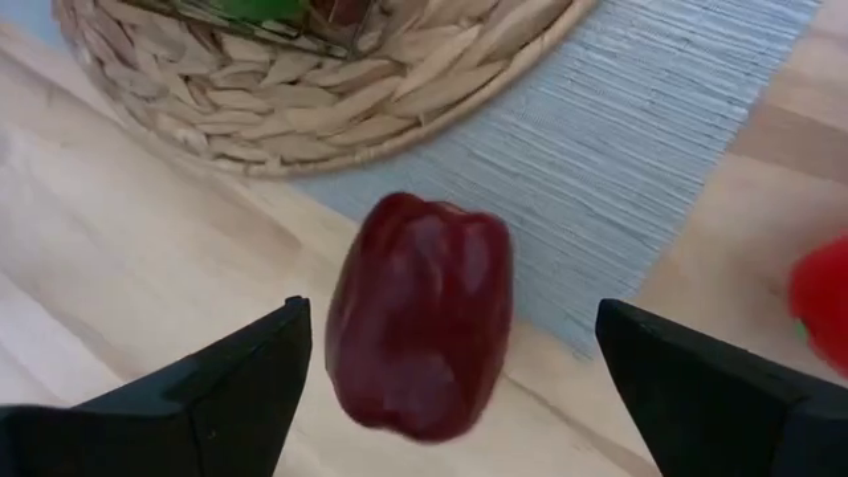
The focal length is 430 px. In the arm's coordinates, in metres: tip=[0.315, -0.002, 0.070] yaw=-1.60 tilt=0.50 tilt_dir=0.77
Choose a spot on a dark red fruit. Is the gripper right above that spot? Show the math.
Dark red fruit: pixel (422, 316)
Where the gripper would land: (486, 300)
Error right in the image ≈ -0.018 m
Error up in the image ≈ -0.006 m
Image right, in the arm's axes = (cos(yaw), sin(yaw)) = (cos(-1.60), sin(-1.60)) = (-0.029, -1.000)
Image up, in the arm's axes = (-sin(yaw), cos(yaw)) = (1.000, -0.029)
Move = error right × image right + error up × image up = -0.018 × (-0.029, -1.000) + (-0.006) × (1.000, -0.029) = (-0.005, 0.018) m
New position = tip + move = (0.315, -0.002) + (-0.005, 0.018) = (0.310, 0.016) m
Distance to move = √((-0.005)² + 0.018²) = 0.019 m
Lined up (within 0.02 m)? 0.019 < 0.02, so yes
